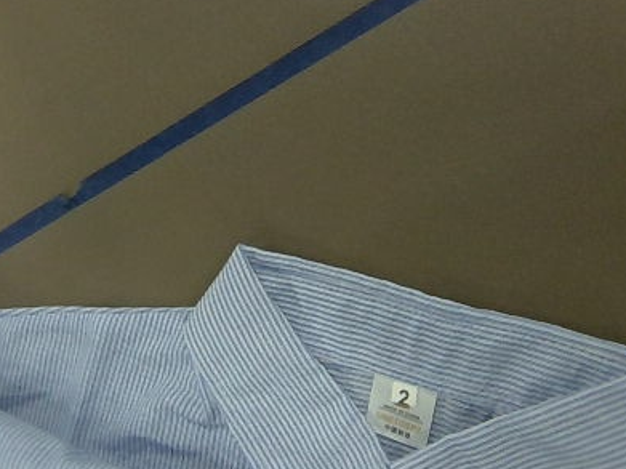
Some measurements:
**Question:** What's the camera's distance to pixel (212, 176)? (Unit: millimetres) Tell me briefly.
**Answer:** Close to 319 millimetres.

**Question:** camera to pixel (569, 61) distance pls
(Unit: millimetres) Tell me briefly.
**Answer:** 283 millimetres, roughly.

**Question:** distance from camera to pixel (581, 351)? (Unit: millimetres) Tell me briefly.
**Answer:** Approximately 278 millimetres.

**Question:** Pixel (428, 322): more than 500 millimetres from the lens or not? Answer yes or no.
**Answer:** No.

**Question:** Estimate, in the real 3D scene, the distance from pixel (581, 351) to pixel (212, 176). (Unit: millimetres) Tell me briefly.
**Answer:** Roughly 162 millimetres in a straight line.

